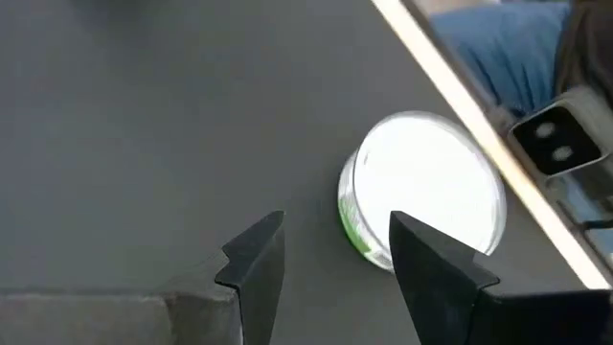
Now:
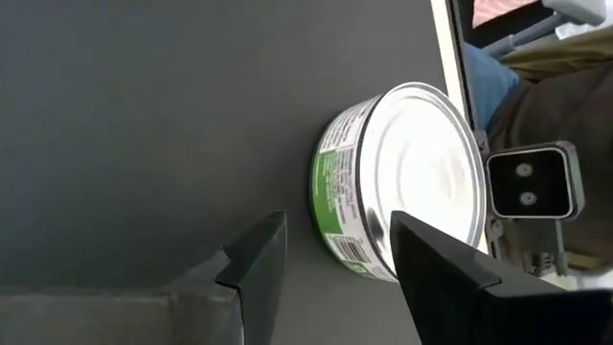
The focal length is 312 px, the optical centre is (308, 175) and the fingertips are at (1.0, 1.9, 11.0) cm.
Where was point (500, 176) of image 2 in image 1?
[528, 142]
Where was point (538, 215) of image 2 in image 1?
[581, 164]
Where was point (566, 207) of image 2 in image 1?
[599, 151]
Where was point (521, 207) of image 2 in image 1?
[561, 162]
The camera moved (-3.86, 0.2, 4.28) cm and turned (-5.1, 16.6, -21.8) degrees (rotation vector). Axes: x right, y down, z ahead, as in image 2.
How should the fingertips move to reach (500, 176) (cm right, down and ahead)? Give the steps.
In image 1: (528, 142)
Lens distortion: small
Corrected for the turn = (528, 142) rotated by (5.1, -16.6, 21.8) degrees = (417, 178)
Disparity in x = 417 − 500 = -83 px
Pixels from centre = 417 − 308 = 109 px
Depth = (focal length × move right − pixels from centre × move ahead) / disparity = (312 × (-3.86) − 109 × 4.28) / (-83) = (-1204.32 − 466.52) / (-83) = -1670.84 / (-83) = 20.1 cm
Right of the camera = (x − centre x) × depth / focal length = (500 − 308) × 20.1 / 312 = 12.4 cm
Down from the camera = (y − centre y) × depth / focal length = (176 − 175) × 20.1 / 312 = 0.1 cm
Offset = (right, down, depth) − fingertips = (12.4, 0.1, 20.1) − (1.0, 1.9, 11.0) = (11.4, -1.8, 9.1) cm
Between the fingers? no
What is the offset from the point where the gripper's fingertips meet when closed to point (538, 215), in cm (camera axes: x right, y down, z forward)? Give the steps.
In image 1: (581, 164)
Lens distortion: small
Corrected for the turn = (581, 164) rotated by (5.1, -16.6, 21.8) degrees = (444, 210)
Disparity in x = 444 − 538 = -94 px
Pixels from centre = 444 − 308 = 136 px
Depth = (focal length × move right − pixels from centre × move ahead) / disparity = (312 × (-3.86) − 136 × 4.28) / (-94) = (-1204.32 − 582.08) / (-94) = -1786.4 / (-94) = 19.0 cm
Right of the camera ≈ 14.3 cm
Down from the camera ≈ 2.4 cm
Offset = (right, down, depth) − fingertips = (14.3, 2.4, 19.0) − (1.0, 1.9, 11.0) = (13.3, 0.5, 8.0) cm
Between the fingers? no
